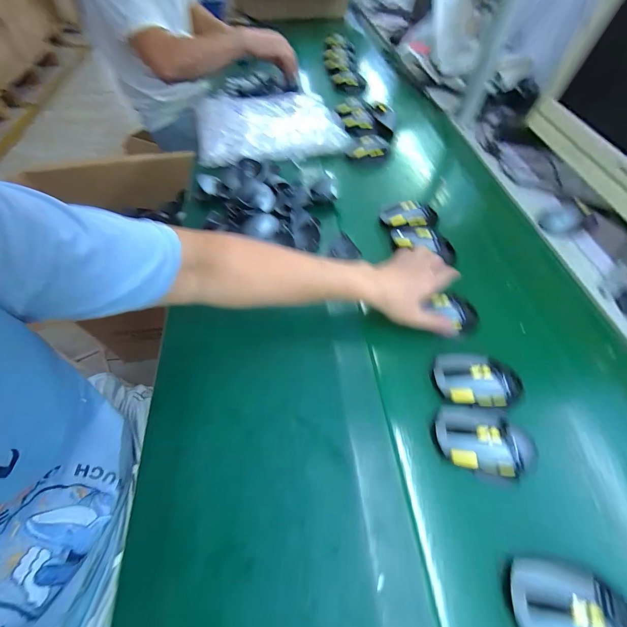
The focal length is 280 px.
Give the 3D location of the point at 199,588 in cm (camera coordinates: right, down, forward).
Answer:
(-11.1, 27.0, 27.9)

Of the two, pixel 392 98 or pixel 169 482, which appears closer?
pixel 169 482

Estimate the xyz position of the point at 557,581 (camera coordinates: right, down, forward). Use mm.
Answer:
(230, 252, 268)

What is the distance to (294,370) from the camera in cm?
39.6

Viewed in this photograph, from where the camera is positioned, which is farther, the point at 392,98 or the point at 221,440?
the point at 392,98

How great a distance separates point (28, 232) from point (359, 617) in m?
0.42

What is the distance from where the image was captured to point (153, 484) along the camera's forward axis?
324mm

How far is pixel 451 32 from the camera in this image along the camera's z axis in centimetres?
90.7

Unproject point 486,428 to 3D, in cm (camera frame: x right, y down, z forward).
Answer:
(20.0, 13.4, 33.1)

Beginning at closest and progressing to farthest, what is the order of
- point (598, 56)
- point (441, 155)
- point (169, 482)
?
point (169, 482) < point (598, 56) < point (441, 155)

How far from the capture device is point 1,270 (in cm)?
19.2

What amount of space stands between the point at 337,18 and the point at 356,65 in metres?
0.65

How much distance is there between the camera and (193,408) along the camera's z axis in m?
0.36

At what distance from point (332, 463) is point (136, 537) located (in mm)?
218

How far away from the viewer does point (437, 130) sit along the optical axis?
2.693 feet

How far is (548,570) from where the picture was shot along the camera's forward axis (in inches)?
10.79

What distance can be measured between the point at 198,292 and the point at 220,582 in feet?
0.98

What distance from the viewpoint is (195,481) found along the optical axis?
330mm

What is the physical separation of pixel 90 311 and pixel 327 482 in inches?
11.98

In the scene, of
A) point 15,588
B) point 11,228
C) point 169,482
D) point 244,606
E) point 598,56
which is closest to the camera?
point 11,228

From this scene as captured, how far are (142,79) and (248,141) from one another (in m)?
0.65

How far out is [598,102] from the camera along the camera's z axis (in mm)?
630

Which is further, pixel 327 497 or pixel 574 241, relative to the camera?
pixel 574 241
